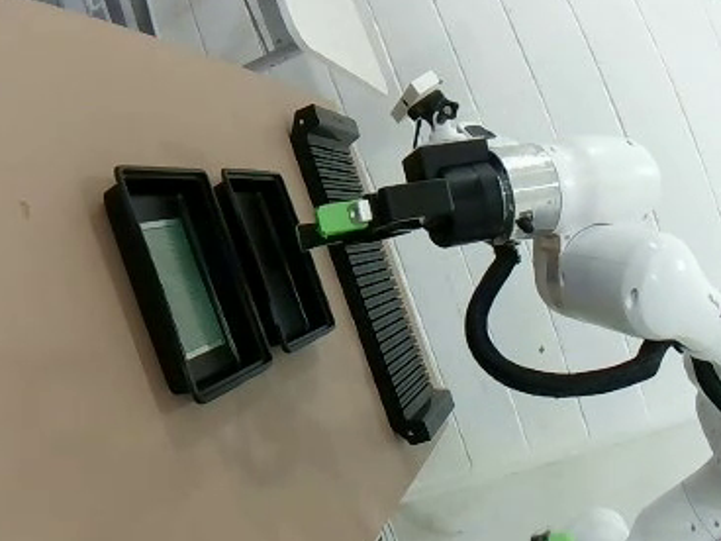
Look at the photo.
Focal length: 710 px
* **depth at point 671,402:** 195 cm
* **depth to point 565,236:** 59 cm
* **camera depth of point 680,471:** 191 cm
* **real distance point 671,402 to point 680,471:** 21 cm
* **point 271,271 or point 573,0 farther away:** Point 573,0
